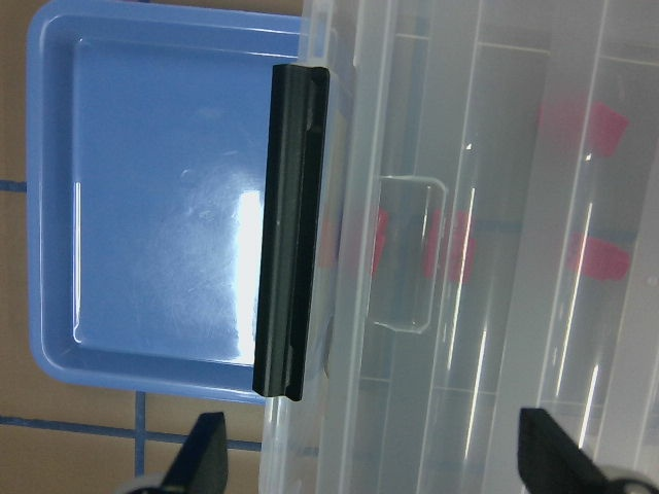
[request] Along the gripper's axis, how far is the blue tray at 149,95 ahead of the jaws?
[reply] Approx. 27.1 centimetres
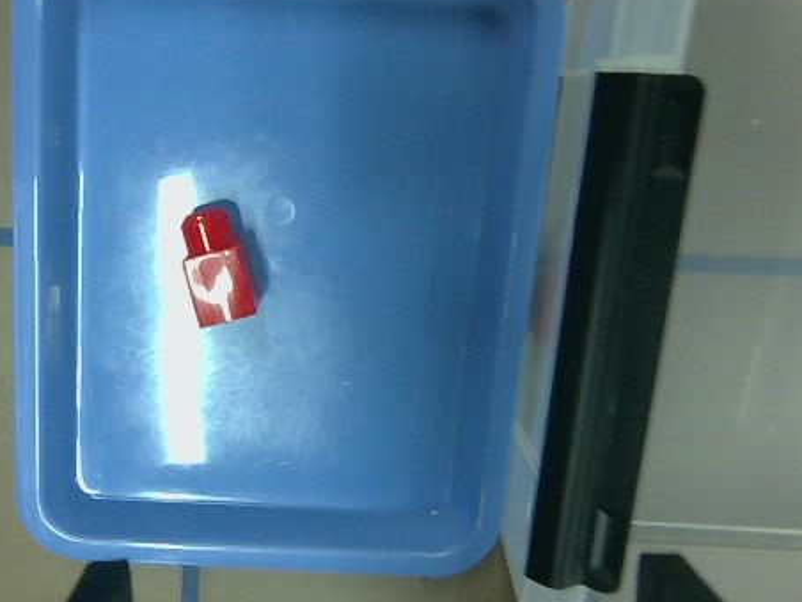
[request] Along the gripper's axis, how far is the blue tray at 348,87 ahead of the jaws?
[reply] Approx. 28.0 centimetres
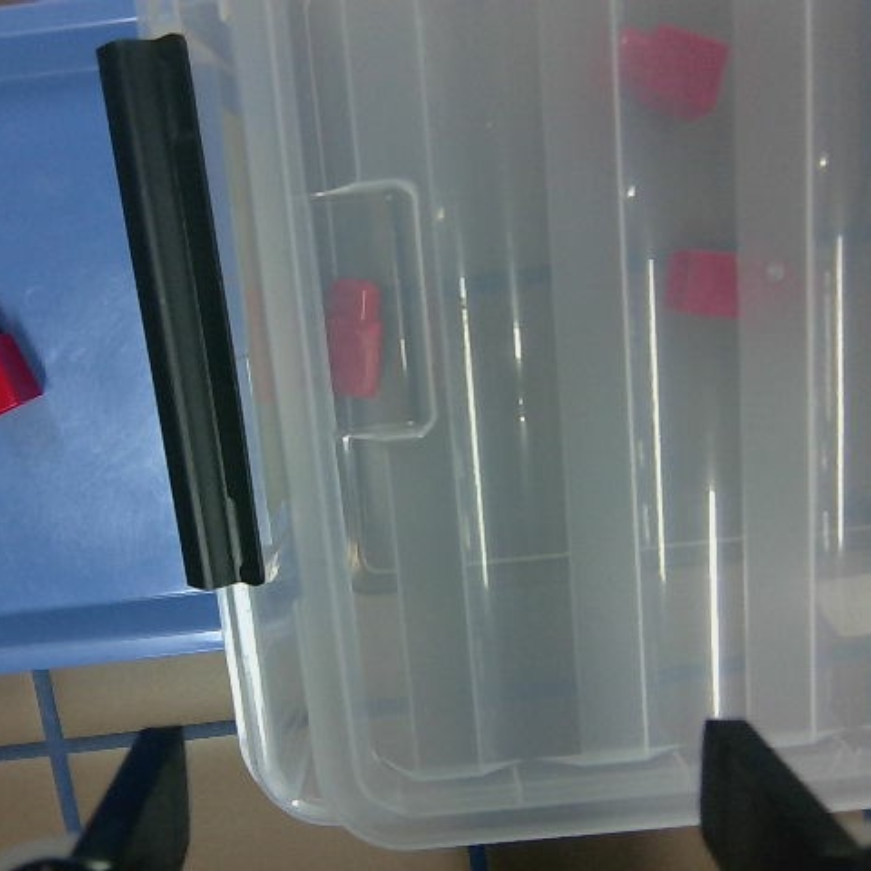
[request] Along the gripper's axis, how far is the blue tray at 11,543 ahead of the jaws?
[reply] Approx. 30.1 centimetres
